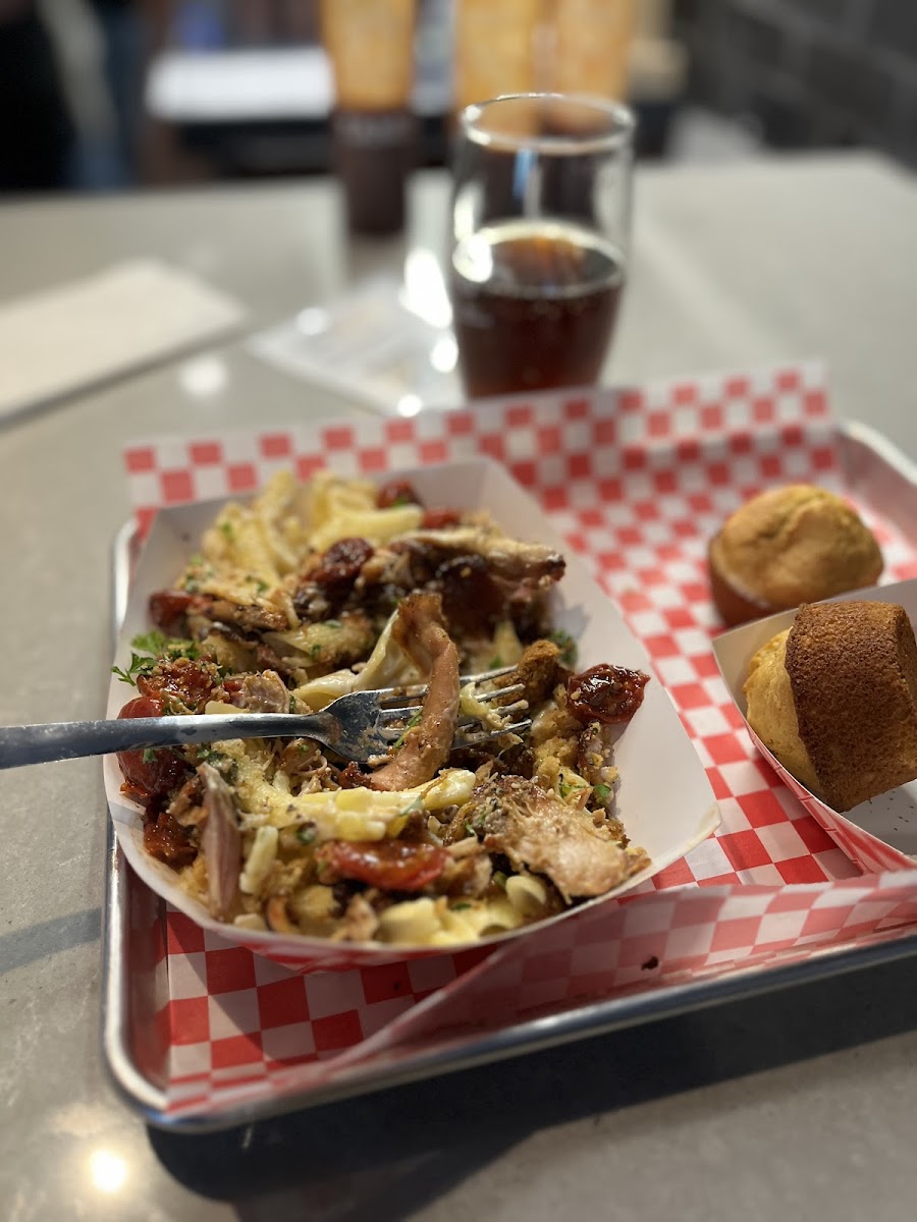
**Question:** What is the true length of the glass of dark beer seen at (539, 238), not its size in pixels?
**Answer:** around 11.1 centimetres

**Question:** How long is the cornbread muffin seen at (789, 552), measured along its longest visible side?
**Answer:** around 5.4 centimetres

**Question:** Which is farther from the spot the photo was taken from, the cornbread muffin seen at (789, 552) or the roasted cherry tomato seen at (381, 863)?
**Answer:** the cornbread muffin

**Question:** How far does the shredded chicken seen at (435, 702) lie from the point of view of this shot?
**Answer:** around 40.6 centimetres

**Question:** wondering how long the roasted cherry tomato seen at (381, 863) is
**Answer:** around 3.1 centimetres

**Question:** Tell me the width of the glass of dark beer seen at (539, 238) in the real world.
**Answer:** around 6.4 centimetres

